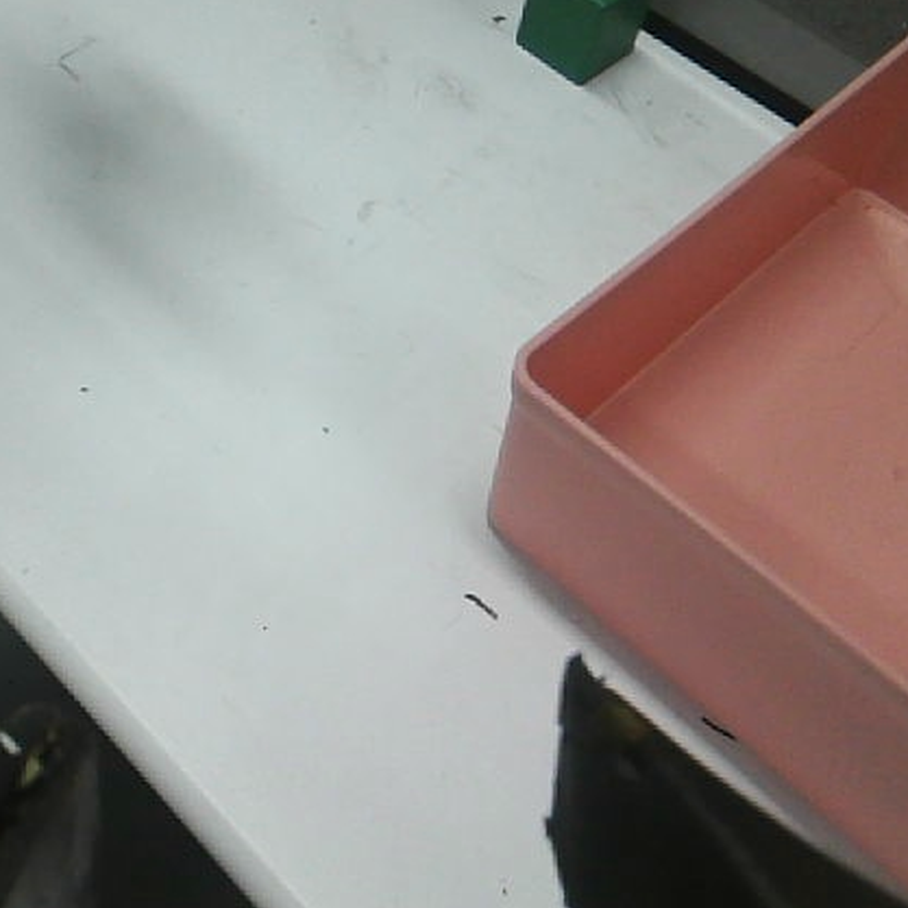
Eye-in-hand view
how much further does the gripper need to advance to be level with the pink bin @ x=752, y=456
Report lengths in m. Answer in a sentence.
The forward distance from the fingertips along the tool axis to the pink bin is 0.344 m.
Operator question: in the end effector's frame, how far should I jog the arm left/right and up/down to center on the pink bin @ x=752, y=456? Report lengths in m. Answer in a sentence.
In gripper coordinates, pointing the fingers straight at the pink bin @ x=752, y=456 calls for a shift of 0.190 m right and 0.081 m down.
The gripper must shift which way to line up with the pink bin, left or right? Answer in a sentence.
Measured against the claw, the pink bin lies right.
